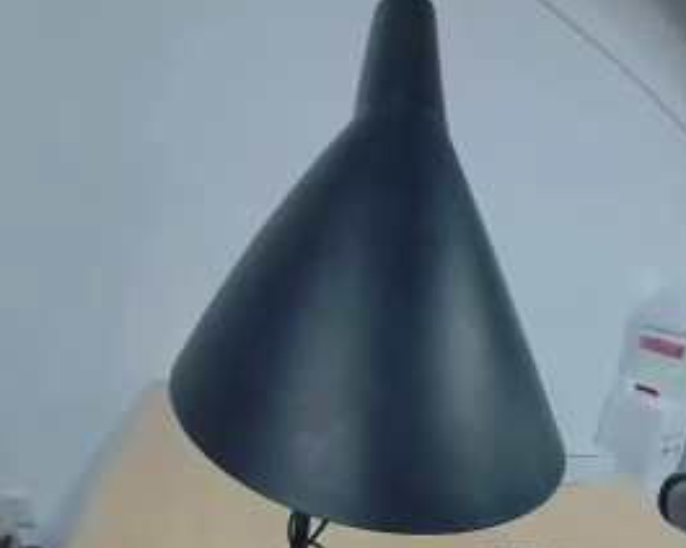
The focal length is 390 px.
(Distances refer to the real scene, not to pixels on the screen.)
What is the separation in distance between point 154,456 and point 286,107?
2.627 ft

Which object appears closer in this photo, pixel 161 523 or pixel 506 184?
pixel 161 523

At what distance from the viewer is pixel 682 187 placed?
4.523ft

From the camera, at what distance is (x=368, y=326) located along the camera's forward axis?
103 millimetres

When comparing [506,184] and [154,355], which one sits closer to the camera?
[154,355]

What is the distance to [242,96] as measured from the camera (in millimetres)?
978

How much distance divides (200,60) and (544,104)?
1006 mm

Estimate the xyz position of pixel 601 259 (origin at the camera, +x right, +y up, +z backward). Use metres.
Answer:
(0.961, 0.092, -1.272)

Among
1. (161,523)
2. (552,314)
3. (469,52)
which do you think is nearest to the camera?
(161,523)

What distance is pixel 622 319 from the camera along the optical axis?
52.24 inches

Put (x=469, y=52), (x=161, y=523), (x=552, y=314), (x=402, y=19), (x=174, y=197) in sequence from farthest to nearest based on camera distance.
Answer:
(x=552, y=314) > (x=469, y=52) > (x=174, y=197) > (x=161, y=523) > (x=402, y=19)

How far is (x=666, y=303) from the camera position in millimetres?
1211

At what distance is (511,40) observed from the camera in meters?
1.13

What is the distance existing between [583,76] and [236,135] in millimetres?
1164

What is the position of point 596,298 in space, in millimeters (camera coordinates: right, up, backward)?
(954, -65, -1281)

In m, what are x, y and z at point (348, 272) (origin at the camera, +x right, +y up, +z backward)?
(0.001, 0.000, -0.109)

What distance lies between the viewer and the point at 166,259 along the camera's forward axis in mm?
964

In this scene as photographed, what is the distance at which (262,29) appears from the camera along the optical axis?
97.3cm

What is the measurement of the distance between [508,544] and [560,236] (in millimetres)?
1093

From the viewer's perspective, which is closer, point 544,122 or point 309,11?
point 309,11

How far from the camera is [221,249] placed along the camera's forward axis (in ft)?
3.25

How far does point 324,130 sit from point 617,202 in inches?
43.79

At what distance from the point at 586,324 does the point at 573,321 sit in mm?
78
